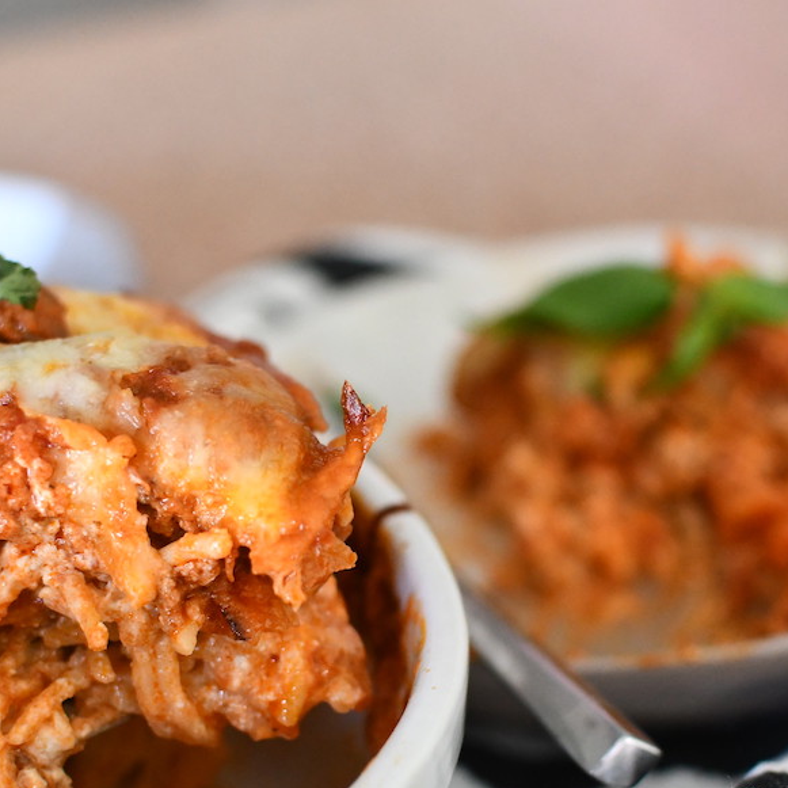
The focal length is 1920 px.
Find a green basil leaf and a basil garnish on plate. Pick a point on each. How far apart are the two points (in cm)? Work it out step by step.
Green basil leaf: pixel (596, 303), depth ≈ 43.0 cm
Basil garnish on plate: pixel (648, 303), depth ≈ 42.8 cm
Offset across the image ≈ 1.2 cm
Depth offset = 43.0 - 42.8 = 0.2 cm
Total distance = √(offset across the image² + depth offset²) = √(1.2² + 0.2²) = 1.2 cm
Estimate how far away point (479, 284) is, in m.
0.482
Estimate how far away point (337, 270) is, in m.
0.500
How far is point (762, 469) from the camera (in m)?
0.414
